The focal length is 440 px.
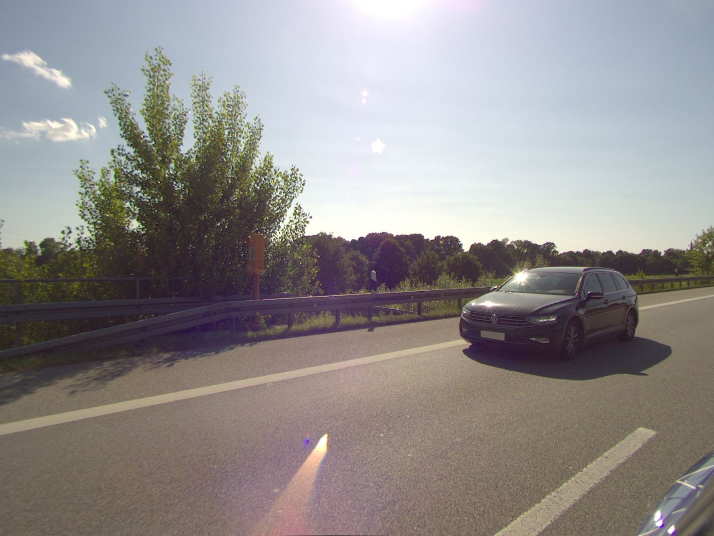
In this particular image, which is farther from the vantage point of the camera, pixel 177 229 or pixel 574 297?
pixel 177 229

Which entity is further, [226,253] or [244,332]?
[226,253]

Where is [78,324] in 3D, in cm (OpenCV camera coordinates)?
(-621, 121, 959)

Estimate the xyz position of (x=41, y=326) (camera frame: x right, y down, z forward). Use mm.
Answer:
(-5768, 1032, 7821)

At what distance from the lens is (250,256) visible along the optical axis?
31.8 ft

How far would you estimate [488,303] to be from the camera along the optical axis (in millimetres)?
7976

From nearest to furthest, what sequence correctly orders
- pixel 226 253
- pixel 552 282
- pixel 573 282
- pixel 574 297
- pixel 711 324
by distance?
pixel 574 297, pixel 552 282, pixel 573 282, pixel 226 253, pixel 711 324

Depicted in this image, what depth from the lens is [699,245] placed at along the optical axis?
178ft

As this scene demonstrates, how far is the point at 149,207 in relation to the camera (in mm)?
10397

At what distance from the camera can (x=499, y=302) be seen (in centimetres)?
789

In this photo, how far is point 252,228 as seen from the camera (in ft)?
38.2

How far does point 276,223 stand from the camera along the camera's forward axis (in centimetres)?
1208

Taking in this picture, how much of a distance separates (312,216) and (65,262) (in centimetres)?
619

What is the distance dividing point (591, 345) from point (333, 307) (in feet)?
17.0

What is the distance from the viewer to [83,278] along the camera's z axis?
9.14 meters

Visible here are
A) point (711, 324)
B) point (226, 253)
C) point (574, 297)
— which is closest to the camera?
point (574, 297)

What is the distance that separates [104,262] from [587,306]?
360 inches

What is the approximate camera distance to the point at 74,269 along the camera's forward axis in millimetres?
9992

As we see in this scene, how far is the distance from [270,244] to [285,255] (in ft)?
2.30

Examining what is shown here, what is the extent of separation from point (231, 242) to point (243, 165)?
2.16m

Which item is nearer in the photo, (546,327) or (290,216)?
(546,327)

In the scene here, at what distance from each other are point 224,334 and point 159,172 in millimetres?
5036

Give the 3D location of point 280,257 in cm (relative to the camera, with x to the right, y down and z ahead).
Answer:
(-205, -25, 1173)
